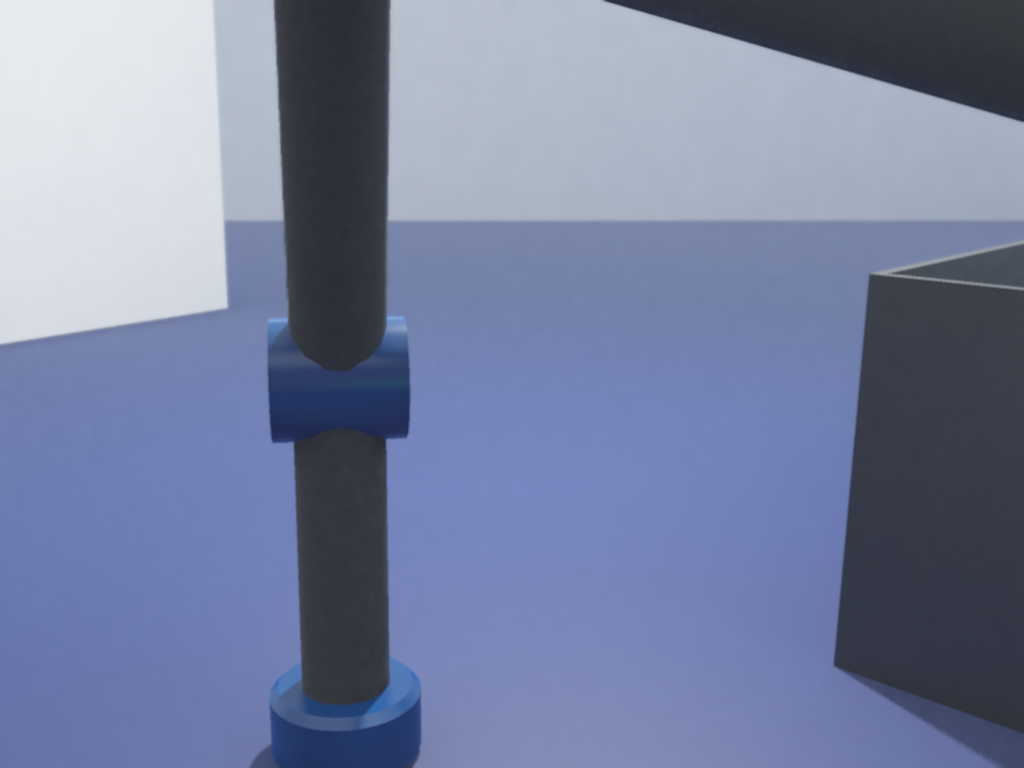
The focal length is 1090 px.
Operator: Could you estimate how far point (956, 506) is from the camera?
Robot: 21.5 inches
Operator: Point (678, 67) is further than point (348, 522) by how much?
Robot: 111.7 inches
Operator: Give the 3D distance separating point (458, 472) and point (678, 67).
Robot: 104.4 inches
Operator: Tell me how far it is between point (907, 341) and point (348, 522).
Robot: 11.5 inches
